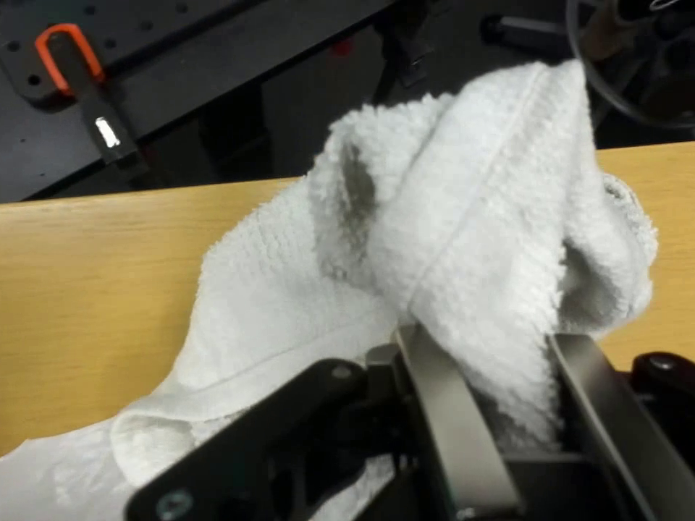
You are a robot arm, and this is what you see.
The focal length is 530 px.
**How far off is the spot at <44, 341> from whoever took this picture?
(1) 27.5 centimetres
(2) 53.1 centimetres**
1

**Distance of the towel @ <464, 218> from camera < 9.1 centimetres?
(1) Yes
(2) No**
2

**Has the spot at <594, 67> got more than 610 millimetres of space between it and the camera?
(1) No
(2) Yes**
2

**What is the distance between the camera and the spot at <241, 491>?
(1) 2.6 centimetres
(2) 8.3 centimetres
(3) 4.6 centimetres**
2

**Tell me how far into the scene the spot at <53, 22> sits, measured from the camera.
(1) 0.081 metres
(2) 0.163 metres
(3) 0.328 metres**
3

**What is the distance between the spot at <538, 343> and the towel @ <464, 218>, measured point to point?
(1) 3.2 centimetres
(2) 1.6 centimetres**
1

